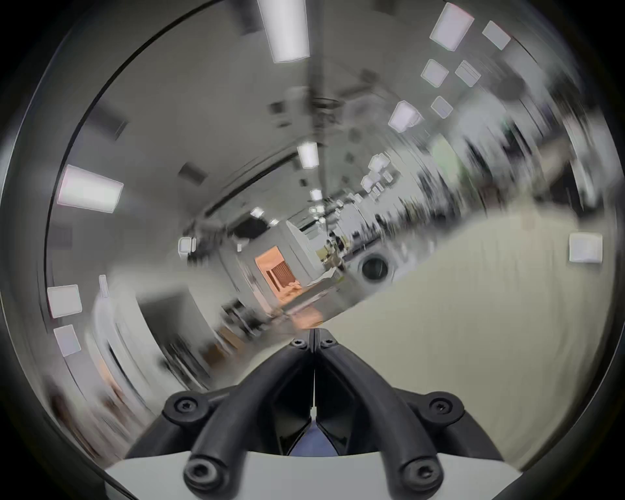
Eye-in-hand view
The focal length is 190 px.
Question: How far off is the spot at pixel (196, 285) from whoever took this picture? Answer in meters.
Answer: 5.19 metres from the camera.

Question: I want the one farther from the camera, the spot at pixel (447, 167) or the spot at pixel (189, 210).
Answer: The spot at pixel (189, 210) is further away.

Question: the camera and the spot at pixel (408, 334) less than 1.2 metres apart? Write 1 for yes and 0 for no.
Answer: 1

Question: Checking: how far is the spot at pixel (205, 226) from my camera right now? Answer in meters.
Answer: I'd say 4.73 metres.

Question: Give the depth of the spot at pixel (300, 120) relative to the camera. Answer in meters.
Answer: The camera is 5.32 metres from the spot at pixel (300, 120).

